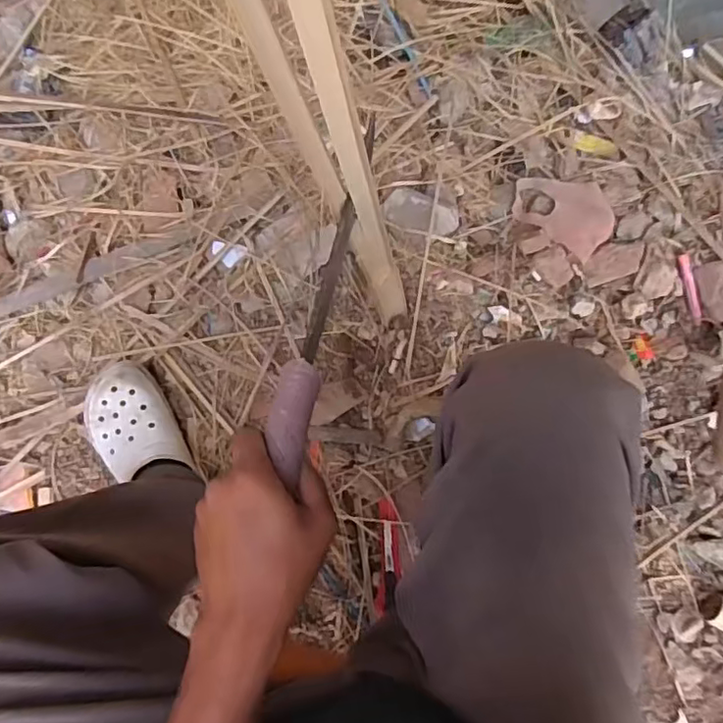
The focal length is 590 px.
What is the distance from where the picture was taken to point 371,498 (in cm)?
80.0

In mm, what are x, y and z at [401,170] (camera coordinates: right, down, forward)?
(55, -278, 845)

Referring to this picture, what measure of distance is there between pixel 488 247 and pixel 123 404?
538 millimetres

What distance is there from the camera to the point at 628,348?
2.784 ft

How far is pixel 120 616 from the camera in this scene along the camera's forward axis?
0.431 m

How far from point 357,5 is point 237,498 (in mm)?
791

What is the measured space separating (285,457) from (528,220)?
0.583 metres

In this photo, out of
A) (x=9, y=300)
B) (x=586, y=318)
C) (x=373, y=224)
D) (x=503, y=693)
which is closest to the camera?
(x=503, y=693)

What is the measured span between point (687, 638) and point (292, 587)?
0.660m

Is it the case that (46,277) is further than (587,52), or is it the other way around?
(587,52)

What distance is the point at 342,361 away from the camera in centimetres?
82.4

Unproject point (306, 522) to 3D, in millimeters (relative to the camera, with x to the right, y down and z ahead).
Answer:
(-36, 99, 371)

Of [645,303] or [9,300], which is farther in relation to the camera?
[645,303]

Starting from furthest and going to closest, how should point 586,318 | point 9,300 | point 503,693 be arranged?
point 586,318, point 9,300, point 503,693

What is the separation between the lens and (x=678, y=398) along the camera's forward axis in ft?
2.727

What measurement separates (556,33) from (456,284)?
0.390 metres

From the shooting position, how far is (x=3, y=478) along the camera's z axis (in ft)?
2.421

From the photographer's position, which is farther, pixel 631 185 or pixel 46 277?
pixel 631 185

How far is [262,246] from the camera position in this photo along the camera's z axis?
0.818m

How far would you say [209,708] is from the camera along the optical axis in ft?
1.062

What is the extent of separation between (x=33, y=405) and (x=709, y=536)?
0.895 meters

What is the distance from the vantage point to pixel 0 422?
724 mm

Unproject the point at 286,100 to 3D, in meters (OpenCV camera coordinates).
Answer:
(-0.049, -0.168, 0.367)
